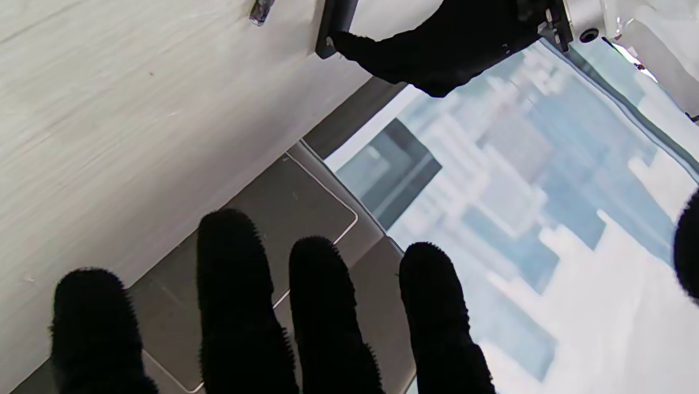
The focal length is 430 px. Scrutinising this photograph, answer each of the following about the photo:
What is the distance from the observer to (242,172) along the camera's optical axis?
22.27 inches

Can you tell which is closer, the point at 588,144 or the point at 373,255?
the point at 373,255

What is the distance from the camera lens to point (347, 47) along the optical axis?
412 millimetres

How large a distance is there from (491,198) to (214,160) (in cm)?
51.2

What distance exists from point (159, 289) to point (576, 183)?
30.33 inches

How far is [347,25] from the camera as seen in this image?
43.2cm

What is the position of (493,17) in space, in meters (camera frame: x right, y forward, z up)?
(0.118, 0.353, 0.145)

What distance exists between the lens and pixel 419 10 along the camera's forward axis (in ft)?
2.23

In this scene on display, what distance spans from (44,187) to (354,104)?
54.7 cm

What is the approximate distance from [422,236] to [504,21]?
1.351ft

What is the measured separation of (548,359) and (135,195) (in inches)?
25.61

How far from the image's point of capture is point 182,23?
0.26 meters

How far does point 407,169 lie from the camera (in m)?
0.75

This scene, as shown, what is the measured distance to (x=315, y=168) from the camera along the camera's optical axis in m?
0.70

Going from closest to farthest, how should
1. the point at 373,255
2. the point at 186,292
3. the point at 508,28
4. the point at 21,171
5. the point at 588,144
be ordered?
the point at 21,171 < the point at 508,28 < the point at 186,292 < the point at 373,255 < the point at 588,144

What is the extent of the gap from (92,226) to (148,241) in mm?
127

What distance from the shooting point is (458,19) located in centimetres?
36.2

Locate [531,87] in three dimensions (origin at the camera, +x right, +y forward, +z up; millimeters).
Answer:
(390, 907, 232)

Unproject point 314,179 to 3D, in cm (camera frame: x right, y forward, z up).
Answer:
(-5.2, 69.1, 2.6)

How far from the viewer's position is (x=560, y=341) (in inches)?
27.32

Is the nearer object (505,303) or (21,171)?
(21,171)

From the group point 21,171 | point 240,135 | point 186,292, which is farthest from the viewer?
point 186,292

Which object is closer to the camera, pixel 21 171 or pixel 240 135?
pixel 21 171
